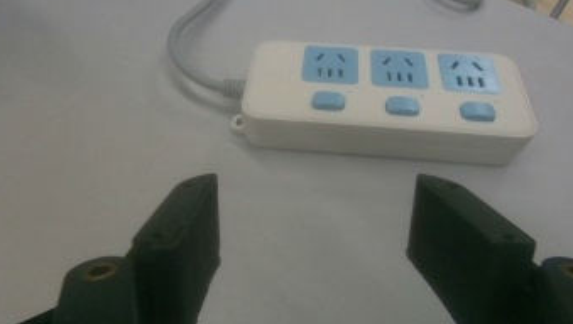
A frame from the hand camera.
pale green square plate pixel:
Not found
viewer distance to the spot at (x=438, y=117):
0.207 metres
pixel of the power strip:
(x=386, y=102)
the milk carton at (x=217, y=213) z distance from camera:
Milk carton not visible
